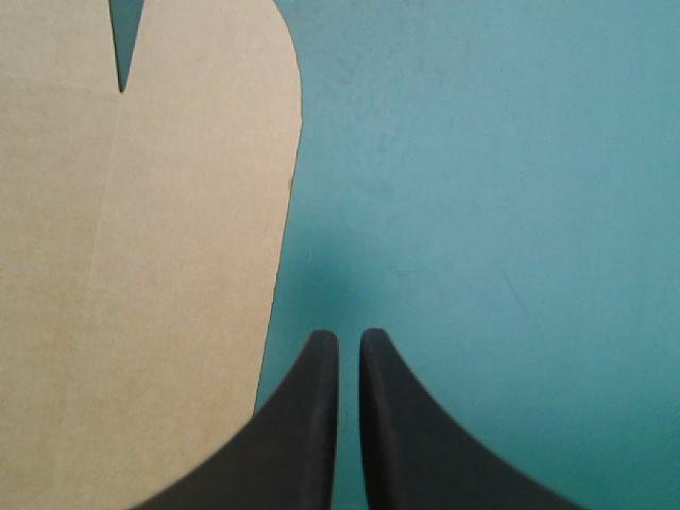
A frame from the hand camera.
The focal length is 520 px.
The distance of the surface at (x=145, y=244) from the surface at (x=152, y=300) is about 3.1 cm.
The distance of the surface at (x=347, y=310) from the surface at (x=466, y=384) is about 7.9 cm.
The distance of the surface at (x=325, y=375) from the surface at (x=555, y=260) is about 24.3 cm.
In this image, the depth of the surface at (x=466, y=384) is roughly 30.0 cm.
